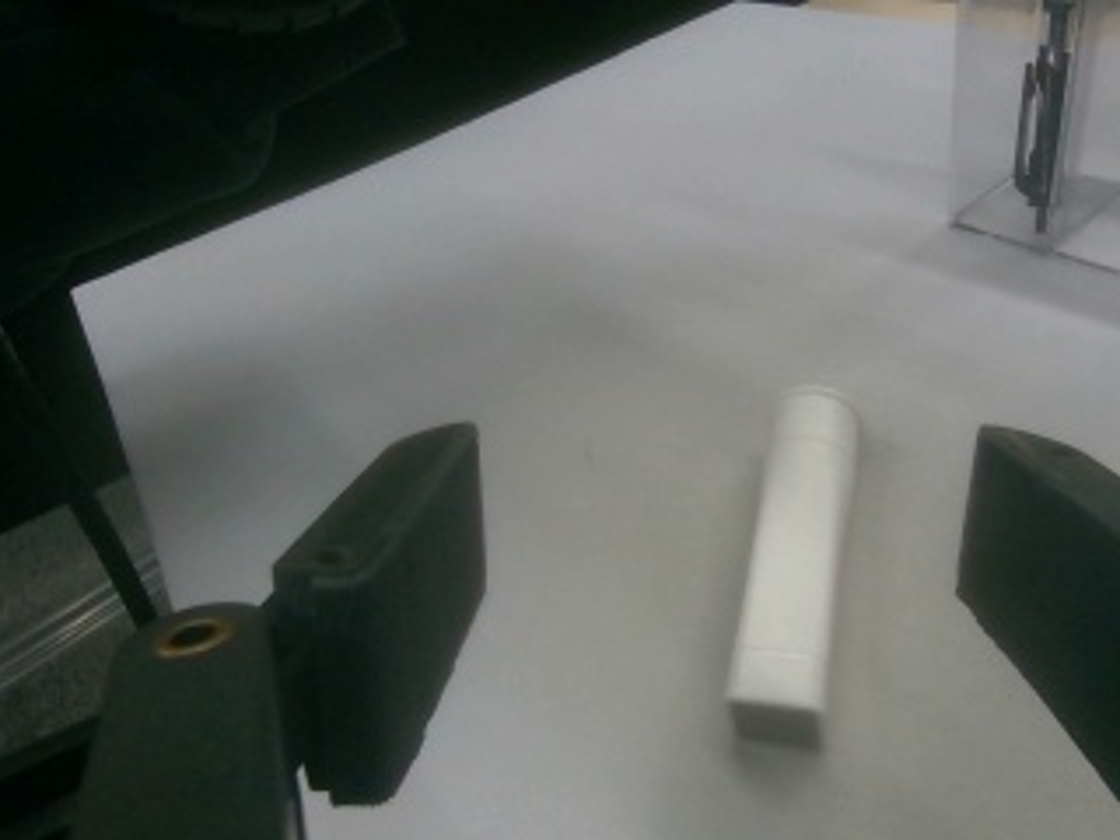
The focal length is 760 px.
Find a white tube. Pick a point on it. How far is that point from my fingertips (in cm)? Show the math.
Where the fingertips would meet: pixel (713, 464), depth ≈ 11.2 cm
White tube: pixel (782, 659), depth ≈ 15.1 cm
Ahead = object depth - fingertip depth = 15.1 - 11.2 = 3.9 cm
Right of the fingertips ≈ 1.7 cm
Down from the fingertips ≈ 4.1 cm
Total distance = √(ahead² + right² + down²) = √(3.9² + 1.7² + 4.1²) = 5.9 cm
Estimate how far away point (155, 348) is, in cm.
34.5
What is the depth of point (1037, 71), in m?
0.236
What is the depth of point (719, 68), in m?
0.483
